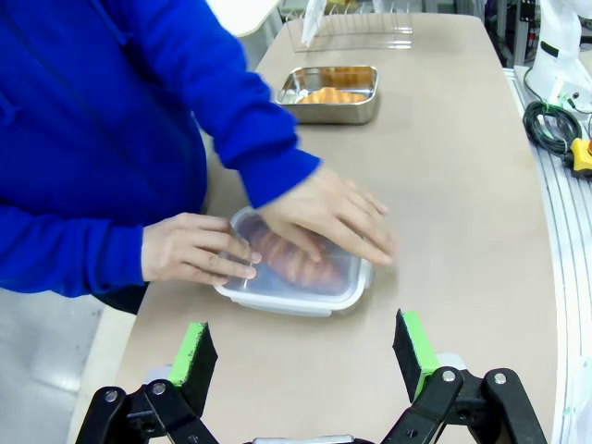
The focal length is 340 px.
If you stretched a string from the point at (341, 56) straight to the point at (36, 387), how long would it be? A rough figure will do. 229 cm
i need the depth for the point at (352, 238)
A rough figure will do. 35 cm
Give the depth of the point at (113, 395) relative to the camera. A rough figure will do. 9 cm
